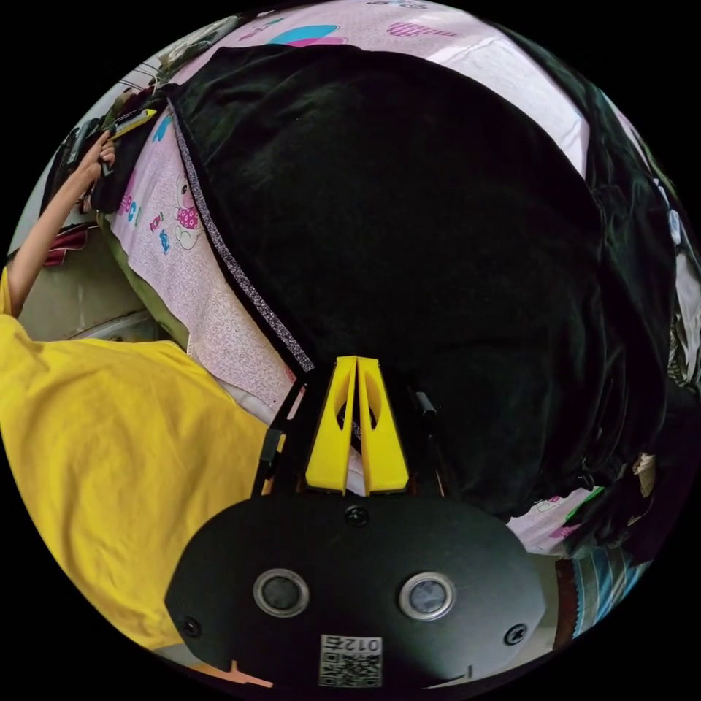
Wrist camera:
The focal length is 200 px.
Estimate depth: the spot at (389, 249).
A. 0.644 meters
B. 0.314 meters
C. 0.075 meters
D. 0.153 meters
D.
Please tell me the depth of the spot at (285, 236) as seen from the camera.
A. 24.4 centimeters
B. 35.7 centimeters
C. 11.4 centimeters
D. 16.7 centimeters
D.
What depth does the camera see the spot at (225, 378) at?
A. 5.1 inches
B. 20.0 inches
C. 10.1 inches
C.
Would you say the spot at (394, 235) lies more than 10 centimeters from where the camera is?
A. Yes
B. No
A.
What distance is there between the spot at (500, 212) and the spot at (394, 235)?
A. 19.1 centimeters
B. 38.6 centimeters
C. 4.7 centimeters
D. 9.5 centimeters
D.
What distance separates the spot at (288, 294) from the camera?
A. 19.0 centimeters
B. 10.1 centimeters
A.
